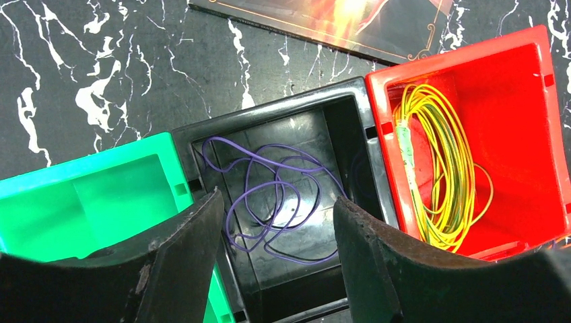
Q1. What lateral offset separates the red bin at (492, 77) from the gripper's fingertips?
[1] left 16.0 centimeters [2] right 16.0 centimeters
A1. 2

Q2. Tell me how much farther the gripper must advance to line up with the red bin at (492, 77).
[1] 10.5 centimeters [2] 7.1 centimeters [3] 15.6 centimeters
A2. 1

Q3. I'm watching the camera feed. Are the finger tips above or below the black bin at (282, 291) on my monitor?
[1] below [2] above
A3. 2

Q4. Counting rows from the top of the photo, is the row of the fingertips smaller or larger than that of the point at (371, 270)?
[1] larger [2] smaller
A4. 2

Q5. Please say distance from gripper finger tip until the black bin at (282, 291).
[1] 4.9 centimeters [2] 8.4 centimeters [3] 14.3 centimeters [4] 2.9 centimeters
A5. 3

